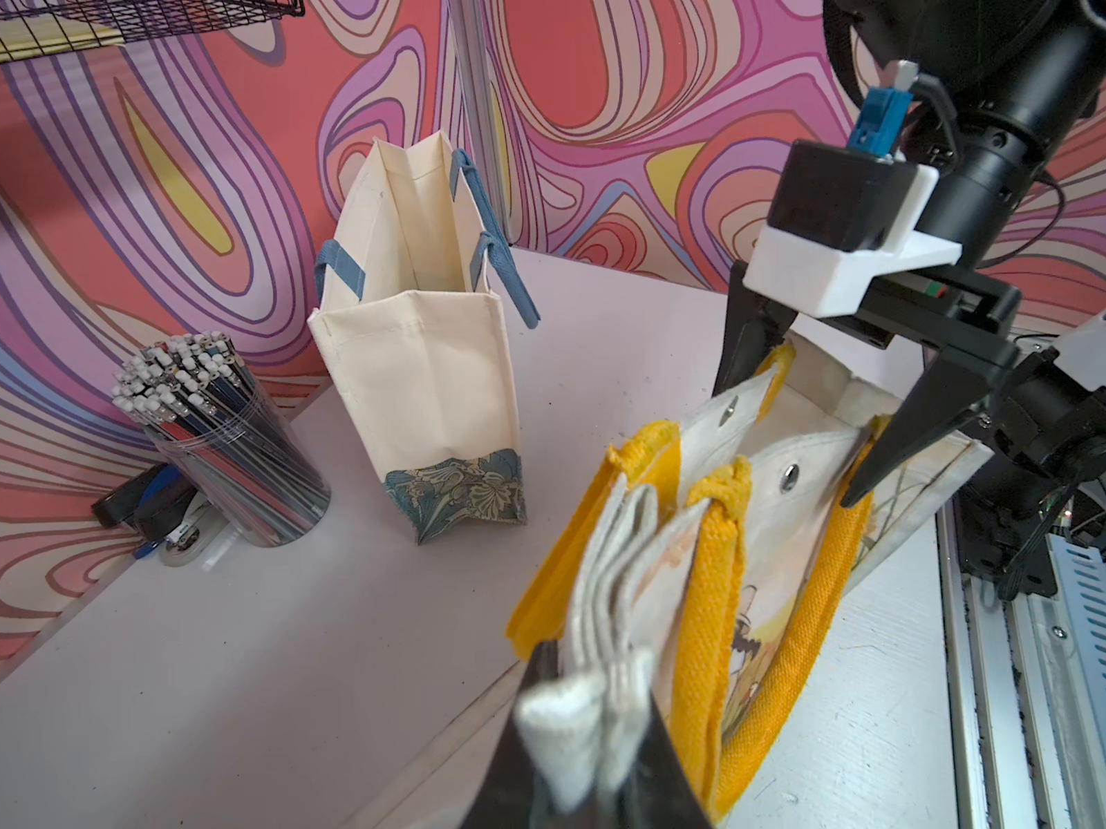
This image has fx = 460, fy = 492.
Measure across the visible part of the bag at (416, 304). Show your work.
True size ≈ 35.4 cm
Edges: (360, 171), (509, 522)
Size in pixels = √((509 − 360)² + (522 − 171)²) = 381 px
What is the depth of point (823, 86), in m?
0.570
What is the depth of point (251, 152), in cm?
49.1
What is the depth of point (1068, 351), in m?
0.367
